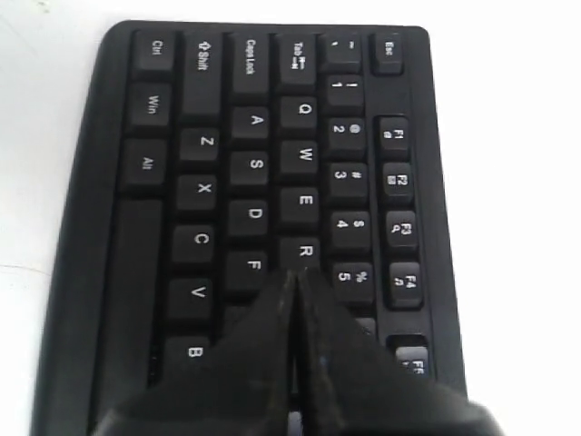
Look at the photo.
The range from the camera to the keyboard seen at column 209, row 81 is 0.173 metres.
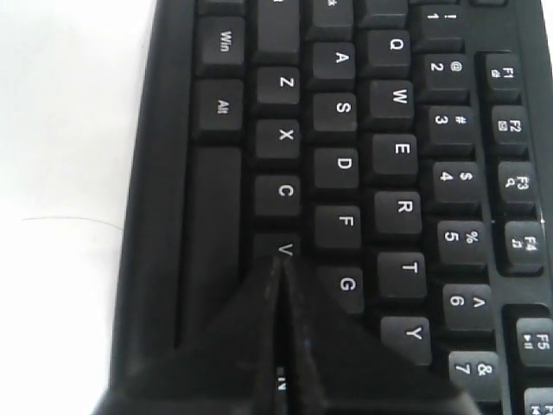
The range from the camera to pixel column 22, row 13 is 0.166 metres.
